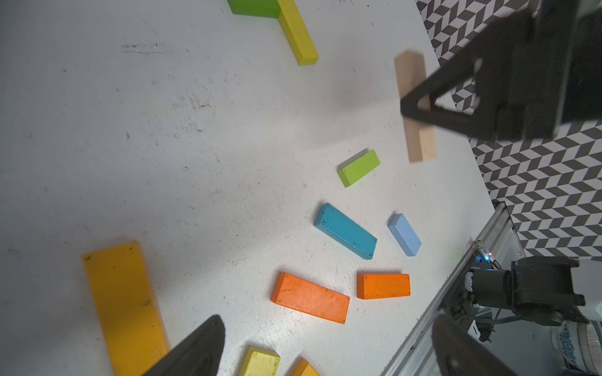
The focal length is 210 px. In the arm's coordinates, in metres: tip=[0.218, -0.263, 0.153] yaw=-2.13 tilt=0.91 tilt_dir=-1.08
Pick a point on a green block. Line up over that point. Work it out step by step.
Green block: at (352, 173)
Where the gripper would land: (244, 291)
Offset right in the picture ~ 0.131 m
Offset up in the picture ~ 0.138 m
Picture right, in the arm's axes = (cos(yaw), sin(yaw)) = (cos(-2.13), sin(-2.13)) = (-0.531, -0.848)
Picture up, in the arm's axes = (-sin(yaw), cos(yaw)) = (0.848, -0.531)
Move = offset right * picture right + offset up * picture up = 0.131 * (-0.531, -0.848) + 0.138 * (0.848, -0.531) = (0.047, -0.184) m
Goal = tip + move = (0.218, -0.263) + (0.047, -0.184) = (0.265, -0.447) m
Length of the move = sqrt(0.047**2 + (-0.184)**2) = 0.190 m
Lined up already (within 0.02 m)? 0.190 >= 0.02, so no
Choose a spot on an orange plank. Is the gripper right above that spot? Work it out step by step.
Orange plank: at (298, 294)
Where the gripper would land: (244, 291)
Offset right in the picture ~ 0.053 m
Offset up in the picture ~ -0.005 m
Picture right, in the arm's axes = (cos(yaw), sin(yaw)) = (cos(-2.13), sin(-2.13)) = (-0.531, -0.848)
Picture up, in the arm's axes = (-sin(yaw), cos(yaw)) = (0.848, -0.531)
Move = offset right * picture right + offset up * picture up = 0.053 * (-0.531, -0.848) + (-0.005) * (0.848, -0.531) = (-0.032, -0.042) m
Goal = tip + move = (0.218, -0.263) + (-0.032, -0.042) = (0.186, -0.305) m
Length of the move = sqrt((-0.032)**2 + (-0.042)**2) = 0.053 m
Lined up (within 0.02 m)? 0.053 >= 0.02, so no
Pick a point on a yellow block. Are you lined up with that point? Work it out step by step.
Yellow block: at (116, 267)
Where the gripper would land: (244, 291)
Offset right in the picture ~ -0.096 m
Offset up in the picture ~ 0.022 m
Picture right, in the arm's axes = (cos(yaw), sin(yaw)) = (cos(-2.13), sin(-2.13)) = (-0.531, -0.848)
Picture up, in the arm's axes = (-sin(yaw), cos(yaw)) = (0.848, -0.531)
Move = offset right * picture right + offset up * picture up = -0.096 * (-0.531, -0.848) + 0.022 * (0.848, -0.531) = (0.070, 0.070) m
Goal = tip + move = (0.218, -0.263) + (0.070, 0.070) = (0.288, -0.193) m
Length of the move = sqrt(0.070**2 + 0.070**2) = 0.099 m
Lined up (within 0.02 m)? 0.099 >= 0.02, so no
